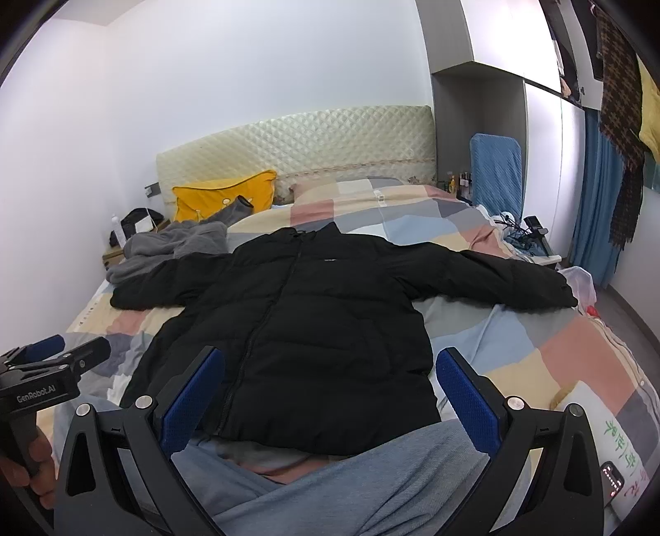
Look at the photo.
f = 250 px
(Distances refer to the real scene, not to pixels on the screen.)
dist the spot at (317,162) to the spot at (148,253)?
38.8 inches
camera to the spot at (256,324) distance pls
17.0 inches
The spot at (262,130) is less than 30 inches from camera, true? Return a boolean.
false
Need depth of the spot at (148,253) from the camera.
33.3 inches
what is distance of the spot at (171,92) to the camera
42.0 inches
